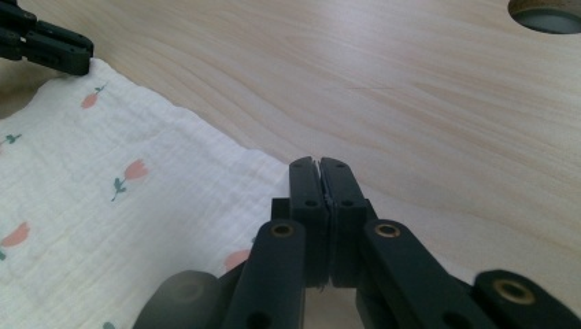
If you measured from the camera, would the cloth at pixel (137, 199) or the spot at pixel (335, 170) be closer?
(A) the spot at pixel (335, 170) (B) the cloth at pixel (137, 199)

A

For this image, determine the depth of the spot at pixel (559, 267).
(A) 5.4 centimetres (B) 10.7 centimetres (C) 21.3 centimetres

B

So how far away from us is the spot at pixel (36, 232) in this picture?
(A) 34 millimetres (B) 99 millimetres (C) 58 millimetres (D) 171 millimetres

D

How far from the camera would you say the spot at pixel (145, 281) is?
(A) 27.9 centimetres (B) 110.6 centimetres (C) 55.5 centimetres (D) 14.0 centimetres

D

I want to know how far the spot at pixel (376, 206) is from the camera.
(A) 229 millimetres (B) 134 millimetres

B

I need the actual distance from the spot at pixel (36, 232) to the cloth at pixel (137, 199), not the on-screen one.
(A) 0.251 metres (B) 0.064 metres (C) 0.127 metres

B

